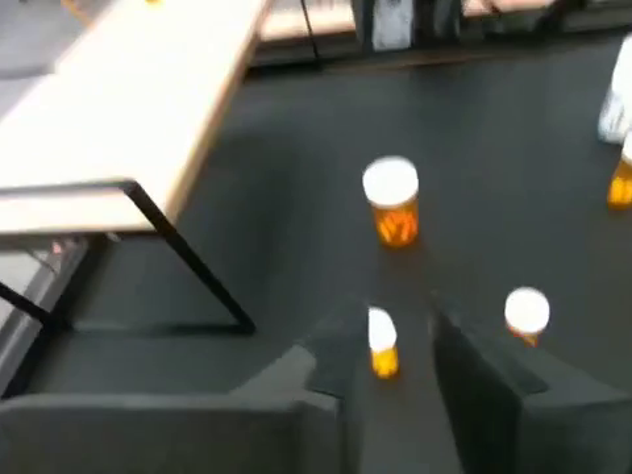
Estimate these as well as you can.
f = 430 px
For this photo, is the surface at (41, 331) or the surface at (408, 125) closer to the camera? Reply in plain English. The surface at (41, 331) is in front.
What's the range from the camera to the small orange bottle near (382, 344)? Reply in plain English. That's 27.5 cm.
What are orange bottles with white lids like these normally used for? They are normally used to hold prescription pills or other medicine.
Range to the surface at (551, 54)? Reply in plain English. About 50.8 cm.
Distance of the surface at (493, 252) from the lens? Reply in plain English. 36.3 cm, roughly.
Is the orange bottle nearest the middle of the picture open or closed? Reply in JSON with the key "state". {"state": "closed"}
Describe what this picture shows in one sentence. A blurry view from above shows several orange pill bottles with white caps on a dark surface, with a pale tabletop at the upper left and dark gripper fingers at the bottom.
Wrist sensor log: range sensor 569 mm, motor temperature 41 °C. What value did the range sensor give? The range sensor read 569 mm.
